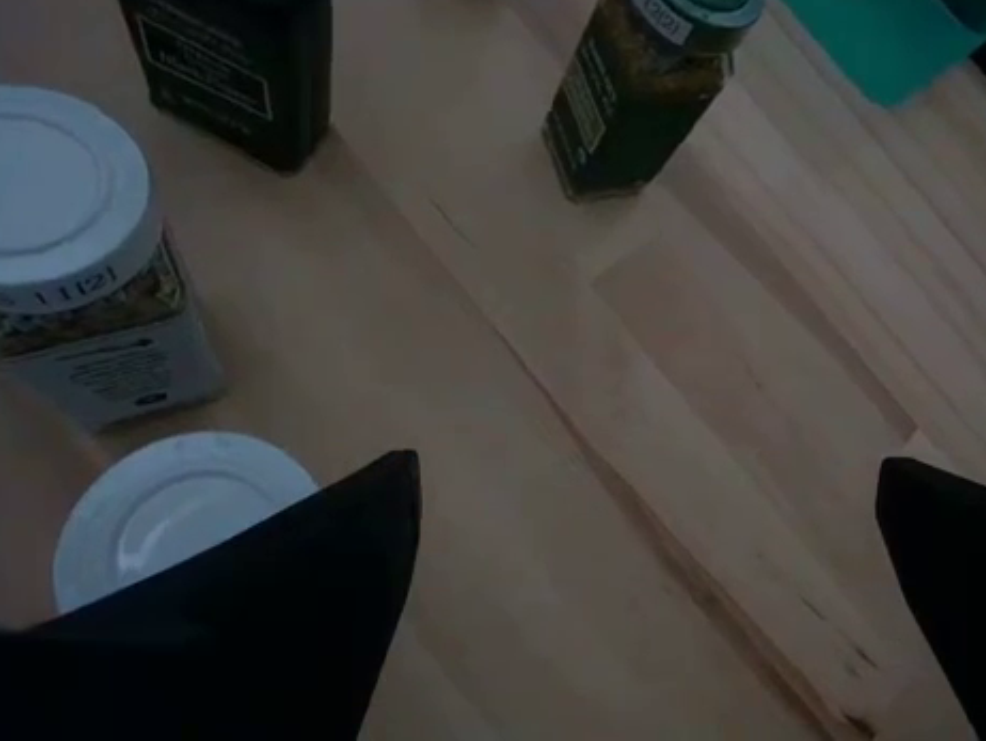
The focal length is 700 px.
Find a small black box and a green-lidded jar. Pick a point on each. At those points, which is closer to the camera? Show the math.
Small black box: pixel (229, 28), depth ≈ 20.5 cm
Green-lidded jar: pixel (649, 69), depth ≈ 23.7 cm
Compare the depths: 20.5 < 23.7
Closer: small black box
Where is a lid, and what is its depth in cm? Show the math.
Pixel: (33, 218)
Opposite edges: (34, 88), (34, 312)
Span in the image = 312 − 88 = 224 px
Real span ≈ 4.6 cm
Distance = focal length × real span ÷ span in the image = 700 × 4.6 ÷ 224 = 14.4 cm
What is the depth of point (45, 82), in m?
0.244
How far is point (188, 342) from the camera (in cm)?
18.2
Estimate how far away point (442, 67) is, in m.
0.306
